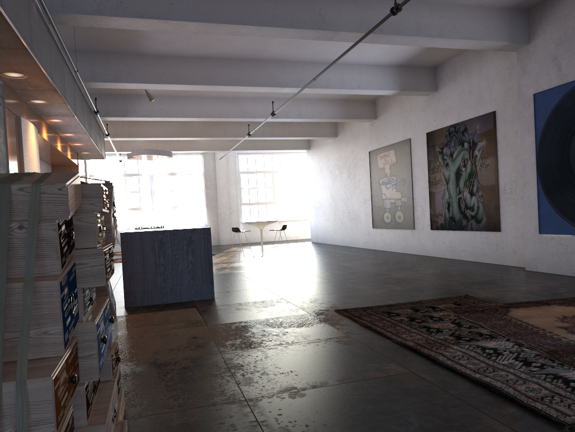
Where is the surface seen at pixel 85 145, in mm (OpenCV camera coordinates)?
(-4571, -1666, 10187)

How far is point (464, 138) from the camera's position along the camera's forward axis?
958cm

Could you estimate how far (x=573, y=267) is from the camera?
7007mm

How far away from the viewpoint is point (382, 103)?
502 inches

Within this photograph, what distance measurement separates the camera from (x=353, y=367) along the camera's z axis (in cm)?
343

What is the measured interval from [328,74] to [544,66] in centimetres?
391

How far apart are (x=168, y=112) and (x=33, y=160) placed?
5.41 meters

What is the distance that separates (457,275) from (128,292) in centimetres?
478

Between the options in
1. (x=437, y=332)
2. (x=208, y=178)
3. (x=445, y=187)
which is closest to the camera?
(x=437, y=332)

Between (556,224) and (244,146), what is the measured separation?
1249 cm

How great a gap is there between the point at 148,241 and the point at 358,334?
3.35m

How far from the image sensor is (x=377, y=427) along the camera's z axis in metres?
2.45

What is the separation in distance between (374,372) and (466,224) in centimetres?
695

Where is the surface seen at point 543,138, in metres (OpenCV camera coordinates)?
(3.48, -1.31, 7.36)

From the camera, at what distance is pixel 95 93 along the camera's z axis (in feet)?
35.9

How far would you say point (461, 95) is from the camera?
377 inches

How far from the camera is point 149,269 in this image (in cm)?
644

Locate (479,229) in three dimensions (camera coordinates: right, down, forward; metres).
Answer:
(3.19, 0.04, 9.30)

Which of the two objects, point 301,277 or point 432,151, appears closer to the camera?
point 301,277

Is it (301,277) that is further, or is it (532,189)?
(301,277)

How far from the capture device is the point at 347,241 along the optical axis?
1554 cm

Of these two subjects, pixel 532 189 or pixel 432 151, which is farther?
pixel 432 151

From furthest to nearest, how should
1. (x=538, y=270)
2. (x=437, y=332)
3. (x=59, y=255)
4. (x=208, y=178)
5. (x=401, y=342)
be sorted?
1. (x=208, y=178)
2. (x=538, y=270)
3. (x=437, y=332)
4. (x=401, y=342)
5. (x=59, y=255)
